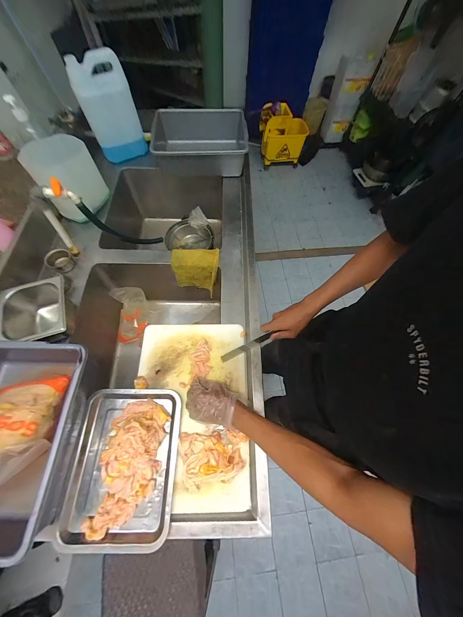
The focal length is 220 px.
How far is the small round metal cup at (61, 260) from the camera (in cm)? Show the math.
Endpoints: (44, 261), (75, 261)
Physical size: about 10.7 cm
Apparent size = 75 - 44 = 31 px
Depth = focal length * physical size / apparent size = 220 * 10.7 / 31 = 75.9 cm
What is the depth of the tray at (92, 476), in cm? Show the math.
Endpoints: (127, 389), (109, 553)
Physical size: about 37.9 cm
Apparent size = sqrt((127 - 109)^2 + (553 - 389)^2) = 165 px
Depth = focal length * physical size / apparent size = 220 * 37.9 / 165 = 50.5 cm
